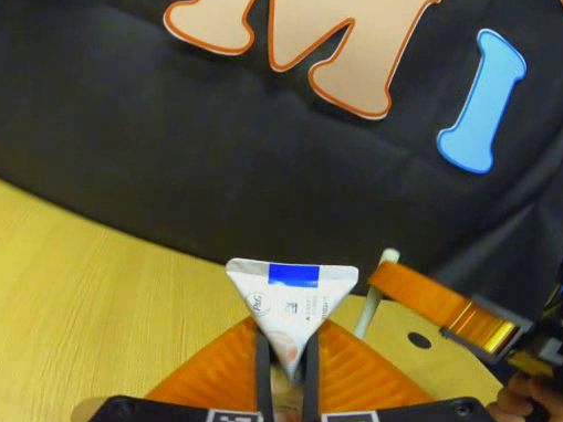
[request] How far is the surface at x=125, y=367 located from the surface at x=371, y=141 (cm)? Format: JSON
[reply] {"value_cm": 47.8}
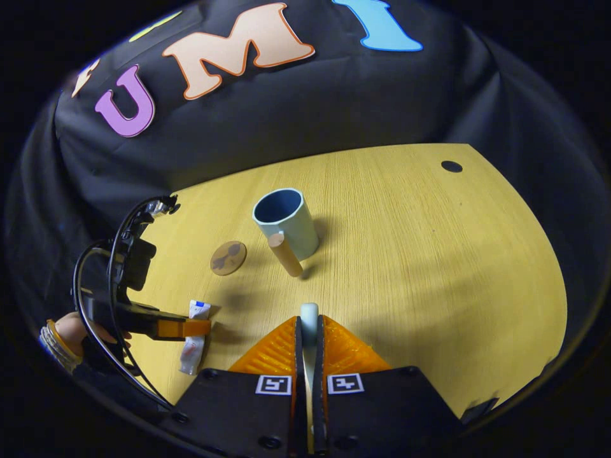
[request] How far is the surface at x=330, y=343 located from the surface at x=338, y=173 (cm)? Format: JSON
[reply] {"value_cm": 42.9}
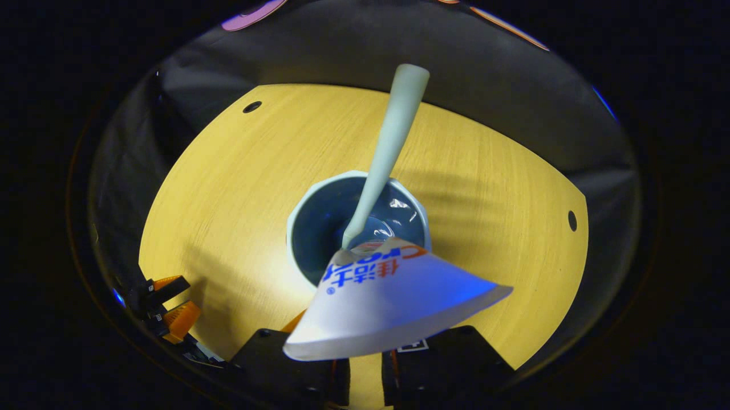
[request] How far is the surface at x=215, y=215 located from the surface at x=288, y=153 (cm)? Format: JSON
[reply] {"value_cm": 17.0}
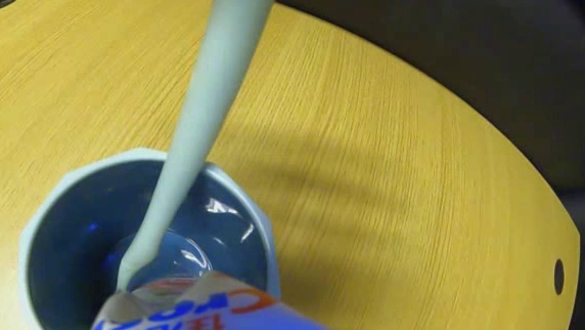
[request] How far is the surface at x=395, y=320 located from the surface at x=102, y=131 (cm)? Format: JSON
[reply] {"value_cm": 25.6}
